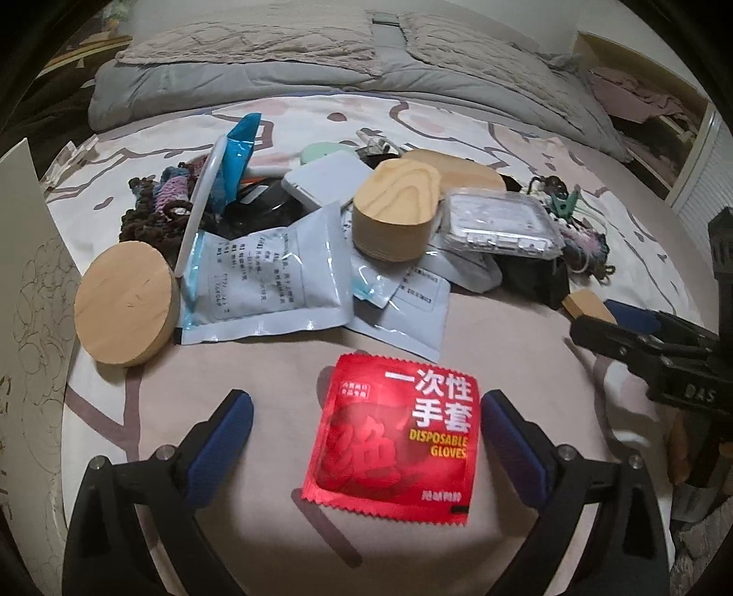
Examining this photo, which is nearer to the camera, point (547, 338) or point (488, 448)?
point (488, 448)

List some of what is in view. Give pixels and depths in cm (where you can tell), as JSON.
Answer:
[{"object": "cardboard box", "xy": [23, 274]}, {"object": "patterned bed sheet", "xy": [257, 458], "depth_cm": 9.4}, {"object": "round wooden disc", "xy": [125, 302], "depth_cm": 10.3}, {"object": "oval wooden box", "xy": [396, 215], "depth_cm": 12.9}, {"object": "clear plastic case", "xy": [499, 225]}, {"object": "grey duvet", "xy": [320, 68]}]

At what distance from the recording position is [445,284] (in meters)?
0.152

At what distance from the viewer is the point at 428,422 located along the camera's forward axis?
0.329 ft

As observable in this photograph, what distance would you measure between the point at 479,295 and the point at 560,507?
0.129 meters

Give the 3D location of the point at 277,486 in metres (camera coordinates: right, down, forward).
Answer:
(-0.032, 0.064, 0.088)

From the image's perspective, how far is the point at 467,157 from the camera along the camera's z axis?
0.923 feet

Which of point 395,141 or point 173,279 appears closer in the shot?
point 173,279

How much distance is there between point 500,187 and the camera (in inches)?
6.97

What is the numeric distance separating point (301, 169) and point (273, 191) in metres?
0.022

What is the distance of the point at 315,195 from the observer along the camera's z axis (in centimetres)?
14.6

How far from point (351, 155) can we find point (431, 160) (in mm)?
61

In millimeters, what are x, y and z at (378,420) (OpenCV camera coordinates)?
(5, 39, 100)

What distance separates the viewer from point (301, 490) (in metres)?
0.088

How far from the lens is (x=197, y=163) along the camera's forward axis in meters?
0.178

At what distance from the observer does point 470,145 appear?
12.28 inches

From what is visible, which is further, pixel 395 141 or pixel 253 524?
pixel 395 141

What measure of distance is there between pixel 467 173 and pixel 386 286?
121mm
